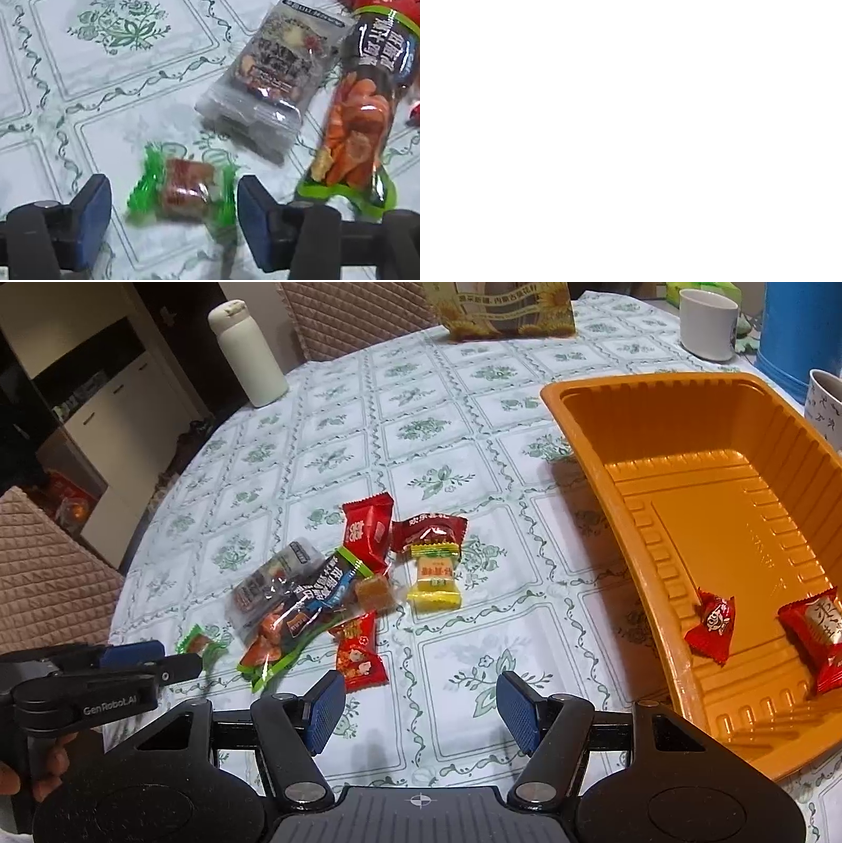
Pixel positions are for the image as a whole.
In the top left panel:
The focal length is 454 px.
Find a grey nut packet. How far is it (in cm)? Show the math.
Position in the image: (269, 72)
Opposite edges: (237, 55), (314, 94)
Span in the image = sqrt((314 - 237)^2 + (94 - 55)^2) = 86 px
Physical span ≈ 3.9 cm
Distance = focal length * physical span / span in the image = 454 * 3.9 / 86 = 20.6 cm
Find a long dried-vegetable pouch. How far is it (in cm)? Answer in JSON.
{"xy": [360, 114], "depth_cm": 18.1}
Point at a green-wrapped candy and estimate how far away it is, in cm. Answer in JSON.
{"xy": [184, 191], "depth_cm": 17.3}
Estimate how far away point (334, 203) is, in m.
0.182
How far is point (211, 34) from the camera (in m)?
0.241
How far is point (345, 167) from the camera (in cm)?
17.8
